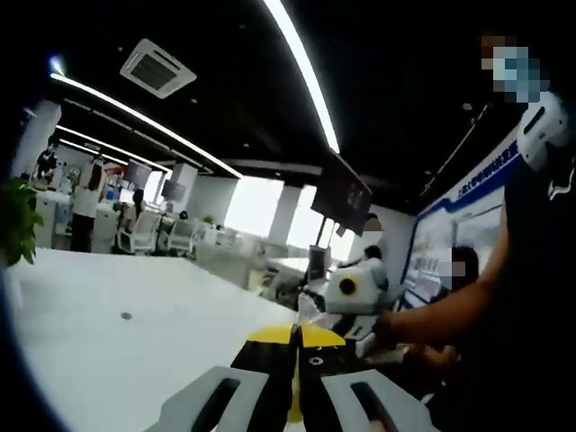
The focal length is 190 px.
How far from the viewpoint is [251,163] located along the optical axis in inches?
176.20

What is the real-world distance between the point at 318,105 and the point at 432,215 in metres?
2.852

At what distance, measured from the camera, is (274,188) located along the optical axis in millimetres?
5279

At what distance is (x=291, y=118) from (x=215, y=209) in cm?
396.4

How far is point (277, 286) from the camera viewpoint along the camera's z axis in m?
2.368

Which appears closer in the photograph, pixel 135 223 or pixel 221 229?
pixel 135 223

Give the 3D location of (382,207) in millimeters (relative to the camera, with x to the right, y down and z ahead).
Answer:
(2100, -681, 4348)

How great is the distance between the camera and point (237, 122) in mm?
2812

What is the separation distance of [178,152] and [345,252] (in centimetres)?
546.4

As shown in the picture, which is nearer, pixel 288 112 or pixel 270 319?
pixel 270 319

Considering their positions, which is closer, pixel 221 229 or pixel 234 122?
pixel 234 122

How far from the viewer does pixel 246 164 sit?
4515mm

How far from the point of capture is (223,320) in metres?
0.599

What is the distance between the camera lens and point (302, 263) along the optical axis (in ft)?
9.854

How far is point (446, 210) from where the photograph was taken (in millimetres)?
2319

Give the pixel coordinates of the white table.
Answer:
(108,351)

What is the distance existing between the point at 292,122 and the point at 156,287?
285.6 centimetres

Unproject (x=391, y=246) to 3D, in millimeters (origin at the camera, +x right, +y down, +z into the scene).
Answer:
(2216, 260, 4108)
